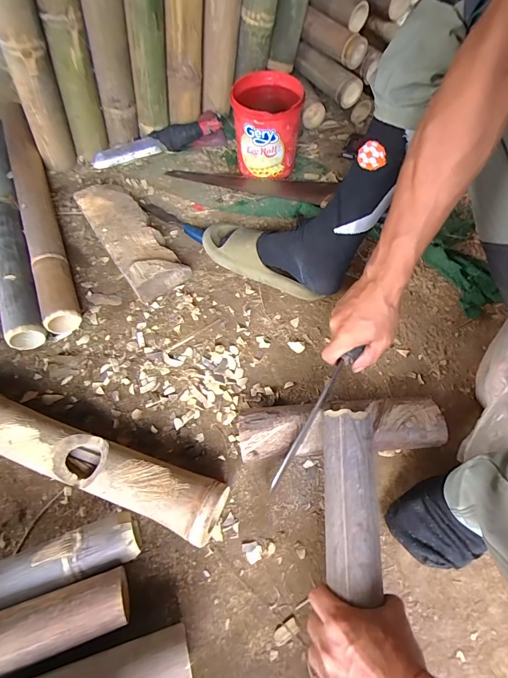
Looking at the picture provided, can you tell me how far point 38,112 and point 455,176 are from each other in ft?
2.49

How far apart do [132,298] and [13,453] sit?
304 millimetres

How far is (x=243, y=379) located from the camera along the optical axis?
0.55 meters

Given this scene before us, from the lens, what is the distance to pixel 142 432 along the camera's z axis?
52.8 cm

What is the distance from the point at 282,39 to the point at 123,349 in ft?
2.53

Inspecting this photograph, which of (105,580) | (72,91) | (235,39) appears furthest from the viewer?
(235,39)

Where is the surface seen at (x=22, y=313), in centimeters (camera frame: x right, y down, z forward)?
(-37.6, -4.1, 56.1)

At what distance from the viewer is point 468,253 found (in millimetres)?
651

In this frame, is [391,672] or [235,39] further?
[235,39]

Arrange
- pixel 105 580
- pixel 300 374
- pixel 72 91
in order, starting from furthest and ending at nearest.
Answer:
pixel 72 91 > pixel 300 374 > pixel 105 580

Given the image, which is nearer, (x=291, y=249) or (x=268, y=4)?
(x=291, y=249)

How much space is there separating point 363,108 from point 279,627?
40.71 inches

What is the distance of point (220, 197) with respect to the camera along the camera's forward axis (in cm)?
74.4

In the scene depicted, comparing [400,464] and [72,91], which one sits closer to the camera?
[400,464]

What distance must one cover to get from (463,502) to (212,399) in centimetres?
34.9

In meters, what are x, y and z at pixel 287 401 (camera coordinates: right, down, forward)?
(0.051, 0.097, 0.536)

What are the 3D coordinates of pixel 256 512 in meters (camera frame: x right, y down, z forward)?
(0.003, 0.232, 0.462)

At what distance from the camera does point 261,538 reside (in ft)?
1.46

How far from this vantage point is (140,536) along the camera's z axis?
1.513 feet

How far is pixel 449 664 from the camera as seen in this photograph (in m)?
0.38

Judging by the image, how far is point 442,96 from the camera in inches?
13.12

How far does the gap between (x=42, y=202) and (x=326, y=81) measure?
0.68 meters

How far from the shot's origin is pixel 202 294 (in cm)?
64.2
